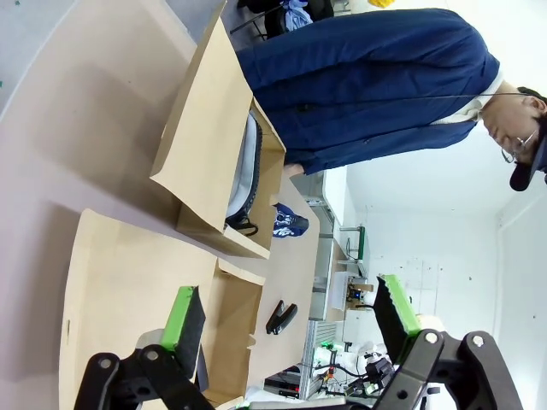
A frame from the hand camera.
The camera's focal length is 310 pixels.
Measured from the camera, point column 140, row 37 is 354 millimetres away.
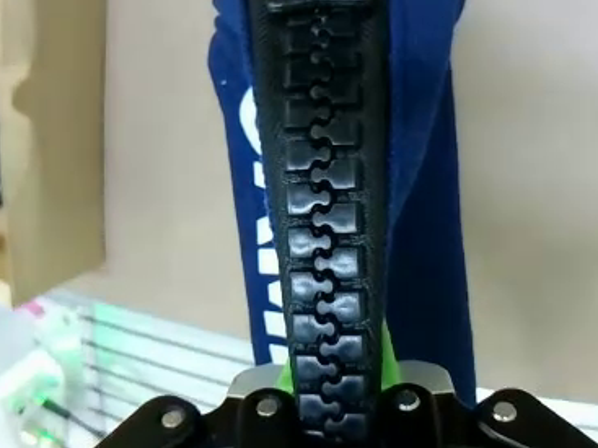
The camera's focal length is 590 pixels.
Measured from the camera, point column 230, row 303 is 356 millimetres away.
